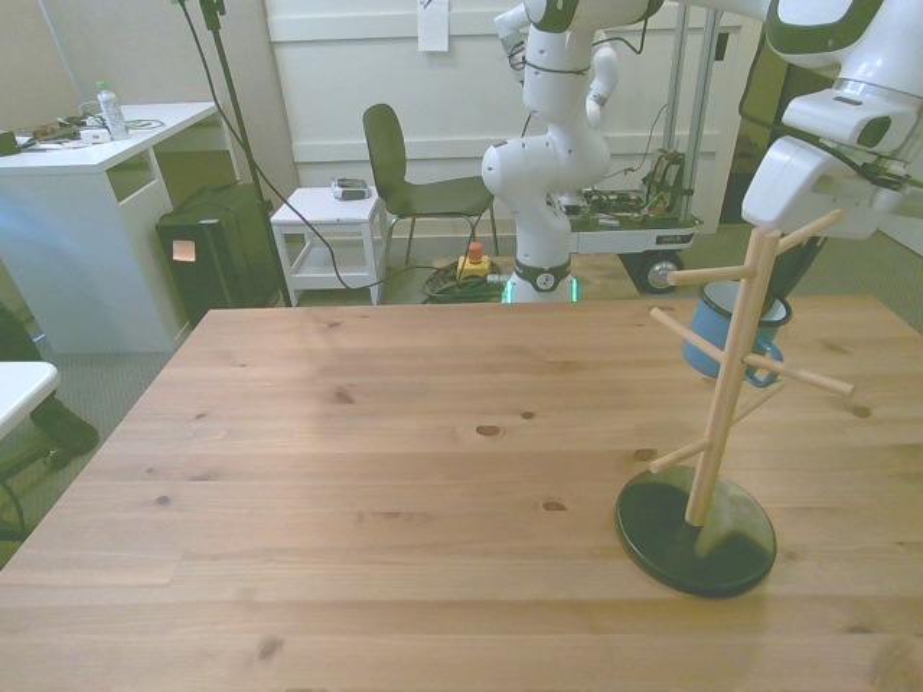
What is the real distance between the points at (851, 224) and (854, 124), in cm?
14.2
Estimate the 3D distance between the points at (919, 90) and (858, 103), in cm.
4.0
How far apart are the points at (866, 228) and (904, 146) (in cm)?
11.6
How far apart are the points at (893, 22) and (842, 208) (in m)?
0.15
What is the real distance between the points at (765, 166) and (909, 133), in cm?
11.0
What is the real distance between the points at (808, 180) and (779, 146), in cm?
4.0
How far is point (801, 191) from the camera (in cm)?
46.1
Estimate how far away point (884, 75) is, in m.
0.45
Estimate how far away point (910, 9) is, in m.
0.43
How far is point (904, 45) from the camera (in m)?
0.44
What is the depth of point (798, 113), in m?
0.46
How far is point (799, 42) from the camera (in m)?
0.50
